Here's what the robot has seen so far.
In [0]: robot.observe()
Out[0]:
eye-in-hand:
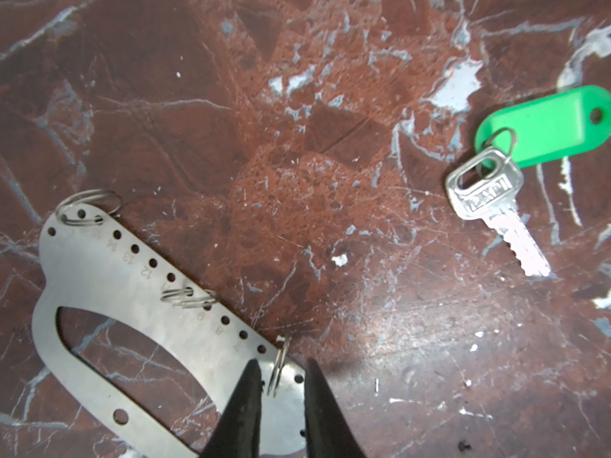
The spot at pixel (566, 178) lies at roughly 4.3 inches from the camera.
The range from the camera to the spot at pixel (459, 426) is 4.7 inches.
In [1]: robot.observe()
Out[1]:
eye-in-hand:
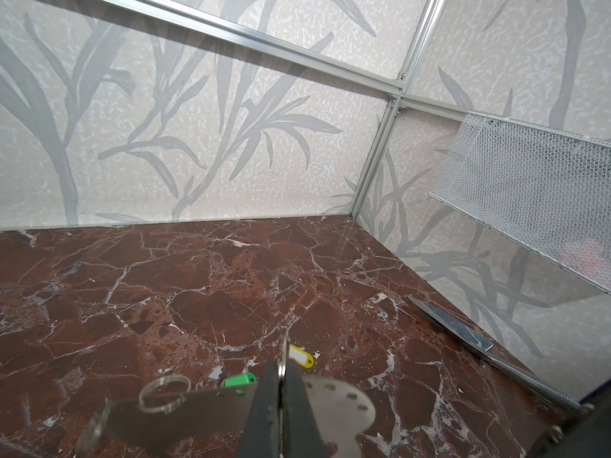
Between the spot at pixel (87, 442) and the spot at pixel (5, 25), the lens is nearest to the spot at pixel (87, 442).
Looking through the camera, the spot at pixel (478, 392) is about 17.9 inches away.
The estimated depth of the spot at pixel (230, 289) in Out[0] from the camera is 4.5 inches.
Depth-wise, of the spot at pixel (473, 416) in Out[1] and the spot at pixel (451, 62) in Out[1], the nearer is the spot at pixel (473, 416) in Out[1].
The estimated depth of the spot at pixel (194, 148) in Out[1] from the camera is 22.6 inches.
